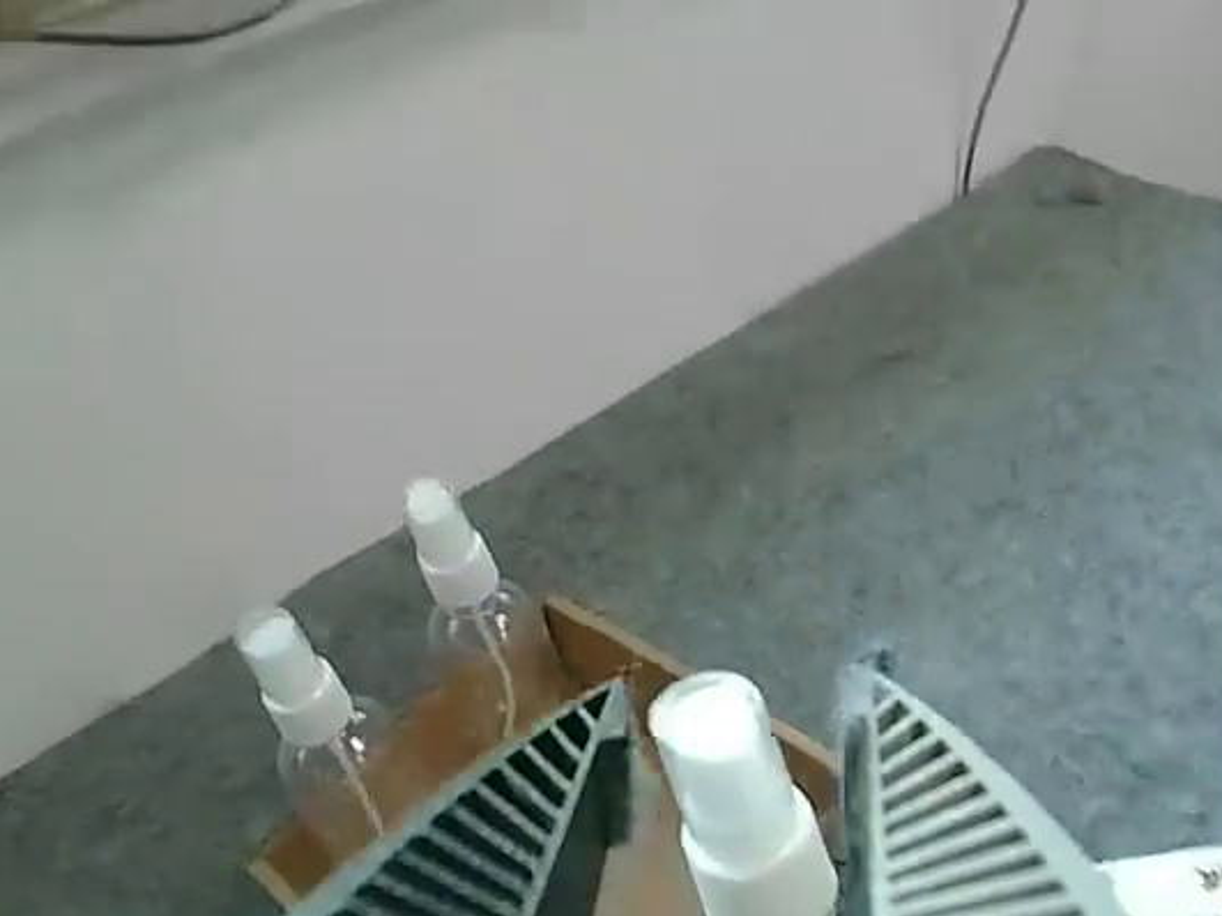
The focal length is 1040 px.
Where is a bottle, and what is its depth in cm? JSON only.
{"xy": [334, 735], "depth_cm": 32.1}
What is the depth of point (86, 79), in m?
0.346
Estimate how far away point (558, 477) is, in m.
0.557
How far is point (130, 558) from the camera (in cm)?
46.3
